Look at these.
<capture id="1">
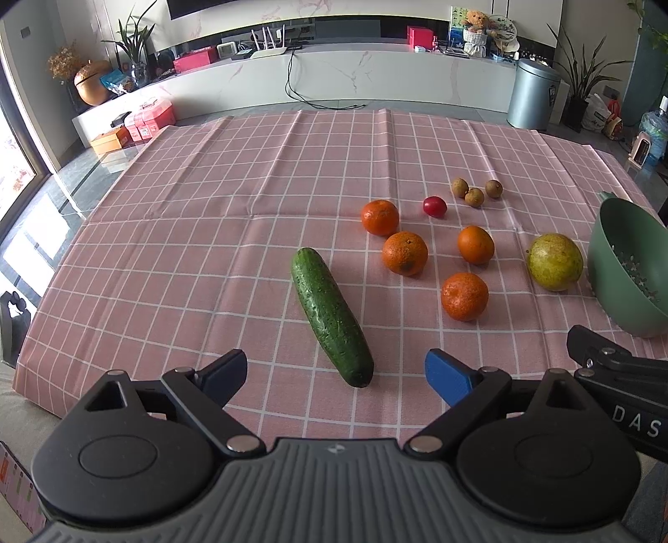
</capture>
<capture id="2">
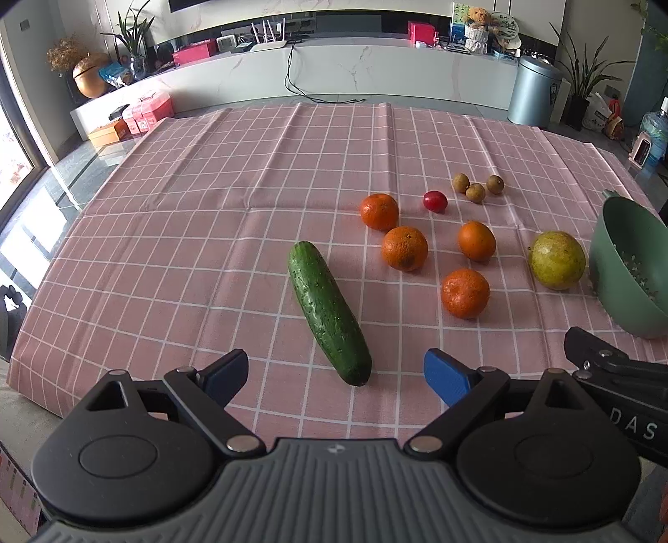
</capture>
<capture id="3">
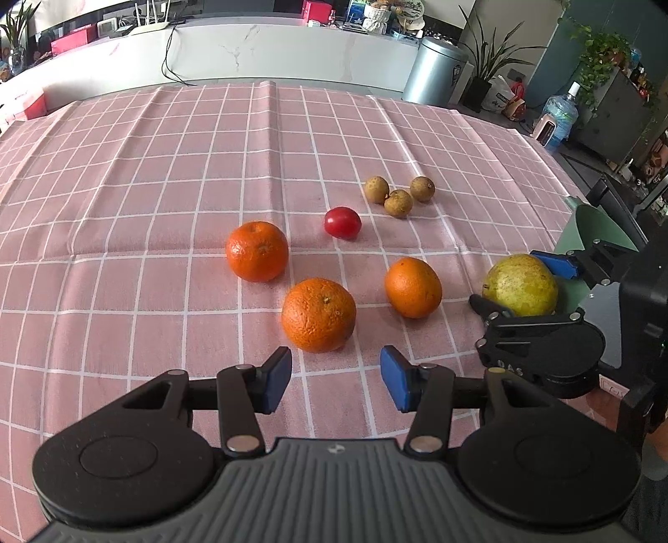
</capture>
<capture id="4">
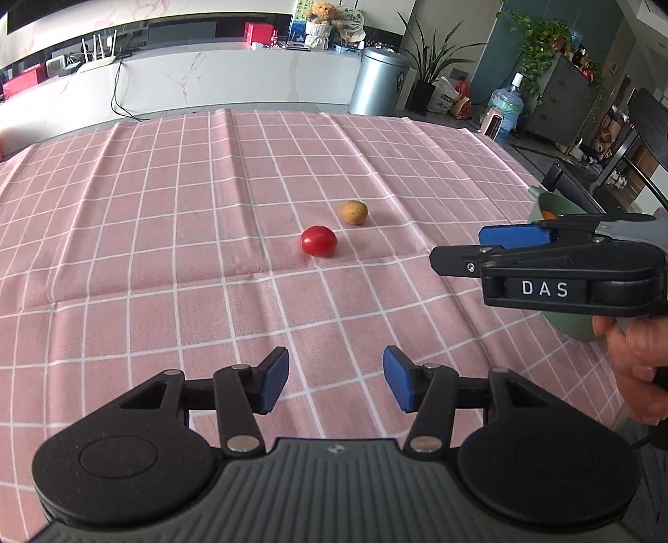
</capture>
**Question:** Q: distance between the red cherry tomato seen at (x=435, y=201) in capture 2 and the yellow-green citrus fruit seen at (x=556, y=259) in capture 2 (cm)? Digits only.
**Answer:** 16.1

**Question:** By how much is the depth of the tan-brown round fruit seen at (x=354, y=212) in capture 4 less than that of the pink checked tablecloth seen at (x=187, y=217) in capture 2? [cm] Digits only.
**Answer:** 9.9

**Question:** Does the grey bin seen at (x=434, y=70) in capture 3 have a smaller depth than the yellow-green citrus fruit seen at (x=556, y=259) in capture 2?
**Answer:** nope

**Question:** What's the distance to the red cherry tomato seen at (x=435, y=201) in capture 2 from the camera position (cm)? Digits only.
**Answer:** 36.0

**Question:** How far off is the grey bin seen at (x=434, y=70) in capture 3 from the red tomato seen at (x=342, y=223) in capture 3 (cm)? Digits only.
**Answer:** 147.5

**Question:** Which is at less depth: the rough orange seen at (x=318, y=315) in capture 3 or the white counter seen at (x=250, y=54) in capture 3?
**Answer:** rough orange

